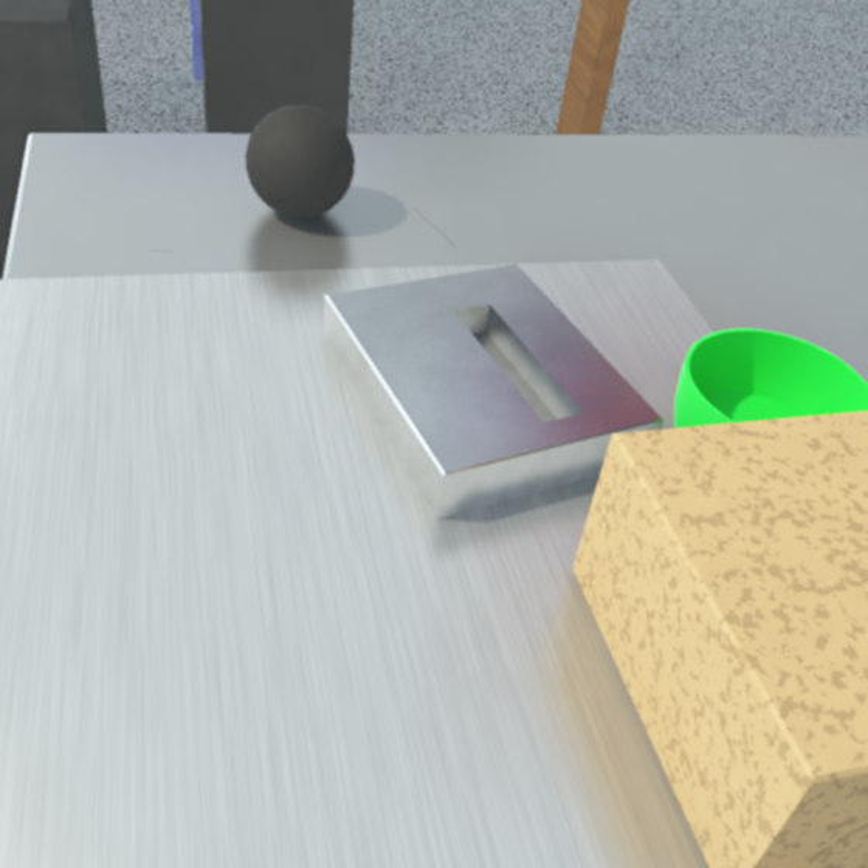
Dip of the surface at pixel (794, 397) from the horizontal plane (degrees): 75 deg
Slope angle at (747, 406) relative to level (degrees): 0 deg
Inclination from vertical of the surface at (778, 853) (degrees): 0 deg
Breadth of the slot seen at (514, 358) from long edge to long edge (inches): 0.5 in
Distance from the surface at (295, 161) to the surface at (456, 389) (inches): 5.1 in
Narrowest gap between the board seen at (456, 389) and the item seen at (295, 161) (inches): 2.6 in
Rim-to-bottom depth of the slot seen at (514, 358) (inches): 0.4 in
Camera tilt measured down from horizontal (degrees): 41 deg
